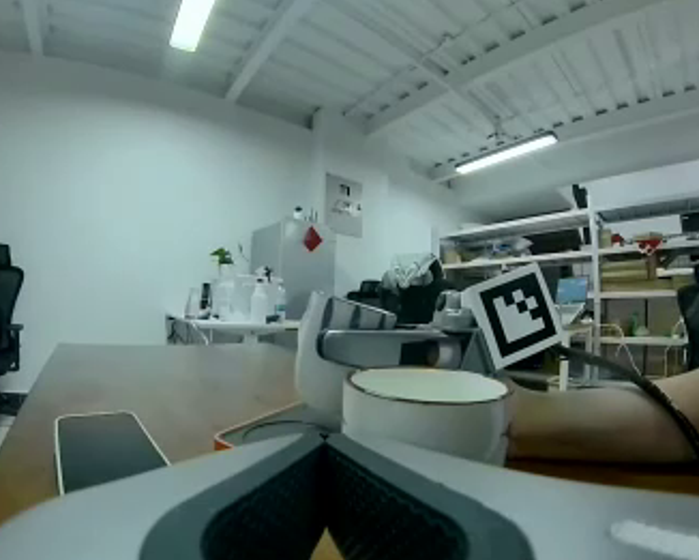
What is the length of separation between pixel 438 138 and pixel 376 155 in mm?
846

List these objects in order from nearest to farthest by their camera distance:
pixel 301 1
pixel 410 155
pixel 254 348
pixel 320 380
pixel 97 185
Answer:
pixel 320 380 < pixel 254 348 < pixel 301 1 < pixel 97 185 < pixel 410 155

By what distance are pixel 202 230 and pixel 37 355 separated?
157.7 centimetres

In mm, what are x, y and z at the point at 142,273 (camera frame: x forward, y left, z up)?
(2160, 1556, 50)

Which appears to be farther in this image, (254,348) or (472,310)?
(254,348)

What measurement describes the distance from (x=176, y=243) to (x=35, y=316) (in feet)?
3.90

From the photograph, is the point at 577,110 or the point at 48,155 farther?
the point at 577,110

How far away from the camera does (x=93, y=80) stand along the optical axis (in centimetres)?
190.6

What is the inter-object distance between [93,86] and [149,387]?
113.17 inches

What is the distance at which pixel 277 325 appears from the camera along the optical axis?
65.74 inches

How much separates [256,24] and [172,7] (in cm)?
63.7

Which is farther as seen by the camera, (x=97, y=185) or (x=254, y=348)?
(x=97, y=185)

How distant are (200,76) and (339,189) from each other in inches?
68.25

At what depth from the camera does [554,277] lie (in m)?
2.96

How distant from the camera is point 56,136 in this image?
1746 millimetres

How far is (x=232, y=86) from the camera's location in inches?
97.37

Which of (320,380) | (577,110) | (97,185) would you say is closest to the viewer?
(320,380)

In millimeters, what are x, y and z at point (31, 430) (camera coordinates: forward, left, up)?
(197, 284, -138)

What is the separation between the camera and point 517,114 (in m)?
3.10

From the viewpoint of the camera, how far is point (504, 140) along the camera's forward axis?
3.61m

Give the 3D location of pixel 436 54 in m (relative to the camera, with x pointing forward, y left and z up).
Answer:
(2.369, -0.755, 1.867)

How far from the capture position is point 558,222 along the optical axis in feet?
11.48

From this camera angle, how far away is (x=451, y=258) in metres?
4.50
